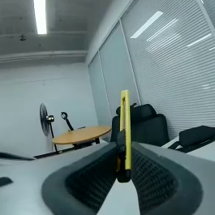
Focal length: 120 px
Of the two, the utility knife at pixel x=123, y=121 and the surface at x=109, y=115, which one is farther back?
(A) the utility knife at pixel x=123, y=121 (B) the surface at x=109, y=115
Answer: B
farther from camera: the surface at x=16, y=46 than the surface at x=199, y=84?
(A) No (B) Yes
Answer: B
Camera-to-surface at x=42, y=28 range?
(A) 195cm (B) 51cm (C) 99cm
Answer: A
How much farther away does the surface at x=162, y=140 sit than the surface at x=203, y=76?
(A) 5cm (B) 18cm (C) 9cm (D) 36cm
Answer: D
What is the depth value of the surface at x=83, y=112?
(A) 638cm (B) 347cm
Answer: B
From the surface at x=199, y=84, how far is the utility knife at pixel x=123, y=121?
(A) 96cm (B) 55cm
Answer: A
